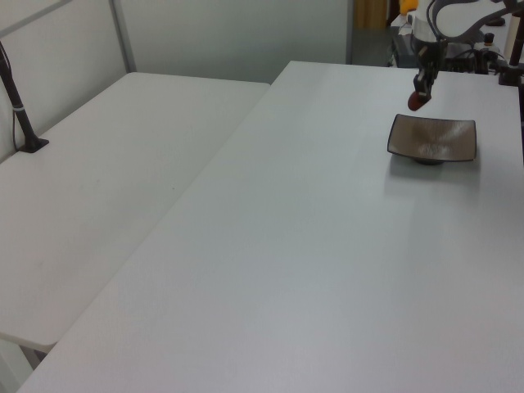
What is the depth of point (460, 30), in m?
1.008
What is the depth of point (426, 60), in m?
1.203
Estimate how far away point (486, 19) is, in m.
0.975
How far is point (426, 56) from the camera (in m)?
1.198
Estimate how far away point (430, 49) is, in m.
1.181
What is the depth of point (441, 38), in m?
1.145
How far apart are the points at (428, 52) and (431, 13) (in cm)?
9.9
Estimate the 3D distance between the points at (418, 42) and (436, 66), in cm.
9.4
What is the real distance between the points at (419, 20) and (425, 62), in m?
0.107
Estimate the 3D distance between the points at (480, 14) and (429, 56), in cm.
22.3
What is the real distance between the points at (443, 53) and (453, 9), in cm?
21.0
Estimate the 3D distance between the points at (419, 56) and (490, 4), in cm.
26.3
